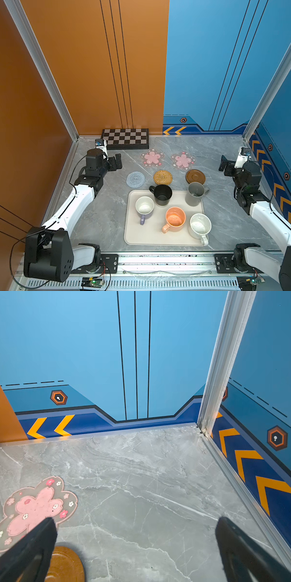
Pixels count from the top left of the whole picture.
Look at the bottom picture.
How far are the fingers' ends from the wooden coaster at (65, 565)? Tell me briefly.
That's about 0.247 m.
